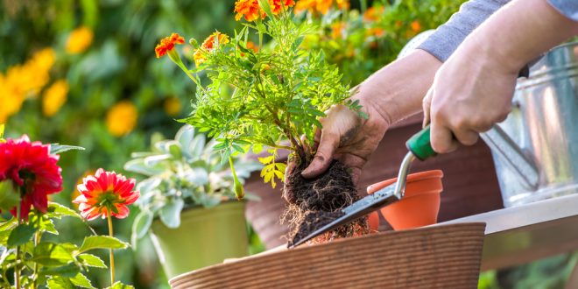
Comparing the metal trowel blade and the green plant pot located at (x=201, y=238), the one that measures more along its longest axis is the green plant pot.
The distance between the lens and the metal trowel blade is 1.29 m.
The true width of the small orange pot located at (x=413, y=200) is 0.09 m.
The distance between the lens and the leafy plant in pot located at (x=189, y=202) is 2.22 m.
